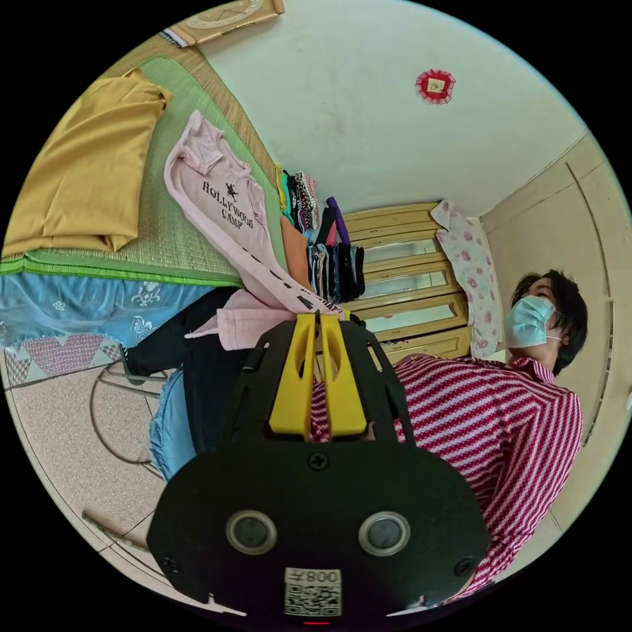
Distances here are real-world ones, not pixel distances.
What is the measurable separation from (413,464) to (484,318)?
2021 mm

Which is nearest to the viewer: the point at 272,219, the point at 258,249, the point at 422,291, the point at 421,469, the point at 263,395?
the point at 421,469

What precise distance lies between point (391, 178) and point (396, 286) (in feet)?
3.112

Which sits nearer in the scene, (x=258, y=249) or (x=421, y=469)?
(x=421, y=469)

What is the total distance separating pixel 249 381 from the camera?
0.077 m

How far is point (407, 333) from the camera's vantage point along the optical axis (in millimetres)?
1514

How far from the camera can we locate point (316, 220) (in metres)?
1.029

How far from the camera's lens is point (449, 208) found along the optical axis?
1.357m

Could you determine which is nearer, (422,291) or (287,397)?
(287,397)

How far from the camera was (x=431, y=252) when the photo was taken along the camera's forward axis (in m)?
1.509

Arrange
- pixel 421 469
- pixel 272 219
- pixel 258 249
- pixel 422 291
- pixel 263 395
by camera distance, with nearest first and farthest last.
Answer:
pixel 421 469, pixel 263 395, pixel 258 249, pixel 272 219, pixel 422 291

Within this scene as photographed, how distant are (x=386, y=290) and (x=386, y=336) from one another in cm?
42.2

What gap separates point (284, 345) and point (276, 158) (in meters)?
1.247

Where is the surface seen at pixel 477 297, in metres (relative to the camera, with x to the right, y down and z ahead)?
(1.479, -0.232, 1.323)

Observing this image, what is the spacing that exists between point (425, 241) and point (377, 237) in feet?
1.625

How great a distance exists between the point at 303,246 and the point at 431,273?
4.275ft

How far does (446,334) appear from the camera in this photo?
58.20 inches

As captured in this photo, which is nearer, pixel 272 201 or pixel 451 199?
pixel 272 201

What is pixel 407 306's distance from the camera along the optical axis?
1.580 m

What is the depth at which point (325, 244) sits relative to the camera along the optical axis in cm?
128.1

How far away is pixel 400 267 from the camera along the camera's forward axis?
156.9 cm

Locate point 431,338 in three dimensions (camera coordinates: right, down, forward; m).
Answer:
(1.044, 0.151, 1.511)

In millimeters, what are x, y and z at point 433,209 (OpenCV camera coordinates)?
(1140, -1111, 1411)
